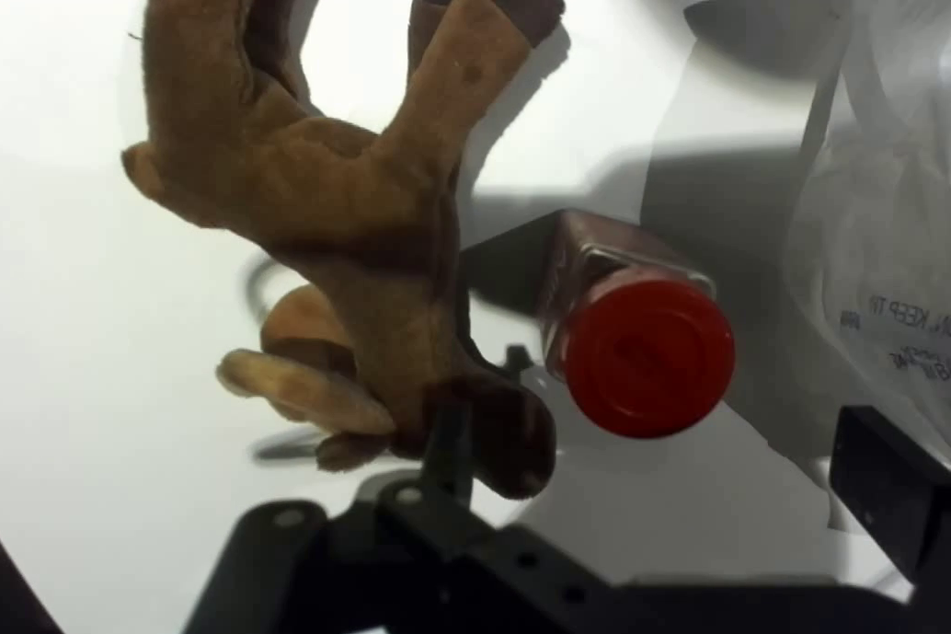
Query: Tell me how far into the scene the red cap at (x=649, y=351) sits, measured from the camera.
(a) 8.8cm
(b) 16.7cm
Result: b
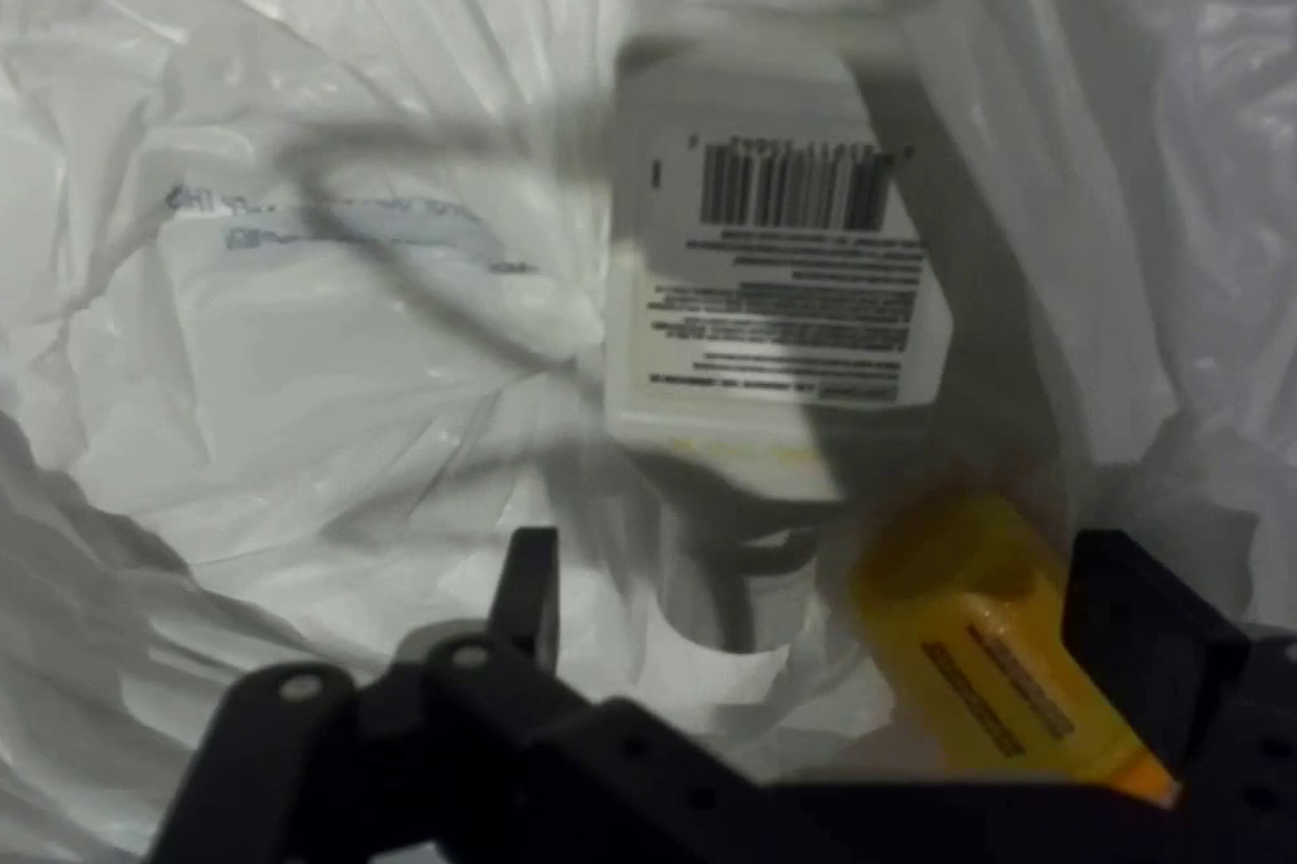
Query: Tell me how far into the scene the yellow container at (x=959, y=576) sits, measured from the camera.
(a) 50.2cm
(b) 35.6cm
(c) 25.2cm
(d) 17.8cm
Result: d
